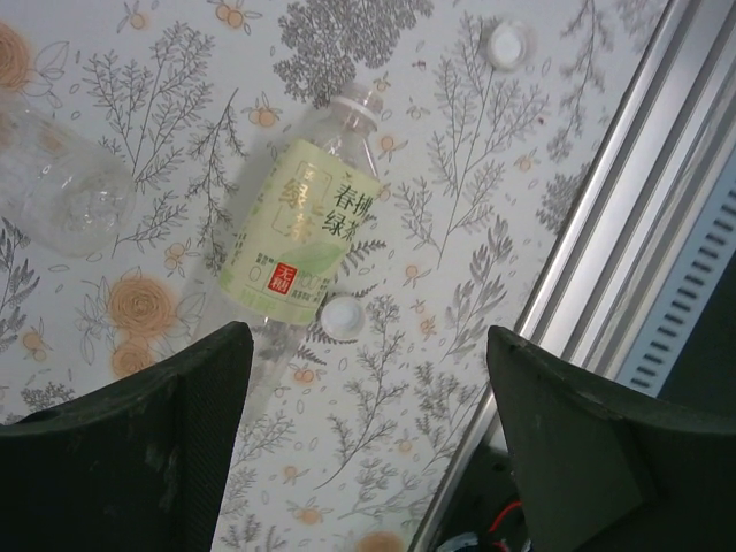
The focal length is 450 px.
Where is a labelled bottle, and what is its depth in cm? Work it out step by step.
Pixel: (320, 189)
Edges: (245, 224), (336, 271)
Span in the image = √((336 - 245)² + (271 - 224)²) = 102 px
Real span ≈ 6.0 cm
Distance = focal length · real span / span in the image = 450 · 6.0 / 102 = 26.5 cm
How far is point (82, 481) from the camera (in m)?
0.068
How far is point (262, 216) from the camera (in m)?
0.249
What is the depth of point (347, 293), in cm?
31.8
